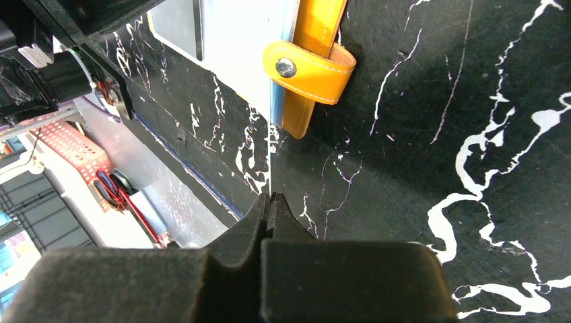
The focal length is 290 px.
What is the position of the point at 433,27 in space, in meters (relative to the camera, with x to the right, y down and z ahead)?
(0.053, -0.050, 0.104)

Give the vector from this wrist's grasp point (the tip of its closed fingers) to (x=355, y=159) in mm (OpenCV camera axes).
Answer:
(47, -20, 15)

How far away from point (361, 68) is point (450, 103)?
0.040 meters

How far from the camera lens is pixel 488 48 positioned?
97 millimetres

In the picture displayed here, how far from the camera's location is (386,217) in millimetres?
171

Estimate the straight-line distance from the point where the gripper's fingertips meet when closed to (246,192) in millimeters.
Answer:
141

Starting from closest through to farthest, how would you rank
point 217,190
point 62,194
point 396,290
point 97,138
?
point 396,290, point 217,190, point 97,138, point 62,194

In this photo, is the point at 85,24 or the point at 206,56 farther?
the point at 206,56

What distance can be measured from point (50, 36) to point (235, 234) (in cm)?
11.8

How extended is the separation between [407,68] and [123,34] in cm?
29.1

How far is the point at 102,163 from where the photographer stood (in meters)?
0.746

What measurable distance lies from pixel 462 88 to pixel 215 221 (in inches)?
13.82

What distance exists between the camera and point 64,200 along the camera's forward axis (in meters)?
2.321

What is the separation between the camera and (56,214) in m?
2.243

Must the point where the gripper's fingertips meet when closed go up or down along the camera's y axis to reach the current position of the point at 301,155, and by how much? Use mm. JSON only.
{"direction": "up", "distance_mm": 24}

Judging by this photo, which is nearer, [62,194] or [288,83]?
[288,83]

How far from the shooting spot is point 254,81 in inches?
6.56

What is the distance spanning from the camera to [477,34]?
3.80 inches

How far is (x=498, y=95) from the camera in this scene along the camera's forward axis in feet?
0.332

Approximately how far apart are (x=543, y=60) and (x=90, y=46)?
47.6 centimetres

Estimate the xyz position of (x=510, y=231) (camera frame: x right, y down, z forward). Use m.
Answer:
(0.096, 0.029, 0.124)

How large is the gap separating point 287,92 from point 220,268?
12.0 cm

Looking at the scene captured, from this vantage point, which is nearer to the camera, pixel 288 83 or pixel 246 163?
pixel 288 83

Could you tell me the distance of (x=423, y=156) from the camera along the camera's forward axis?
0.134 m

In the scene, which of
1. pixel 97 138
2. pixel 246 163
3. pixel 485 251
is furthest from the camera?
pixel 97 138

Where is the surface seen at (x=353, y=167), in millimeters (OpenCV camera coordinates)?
(39, 2, 168)

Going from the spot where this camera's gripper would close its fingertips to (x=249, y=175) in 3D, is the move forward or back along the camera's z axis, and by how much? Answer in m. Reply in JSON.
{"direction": "forward", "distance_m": 0.112}
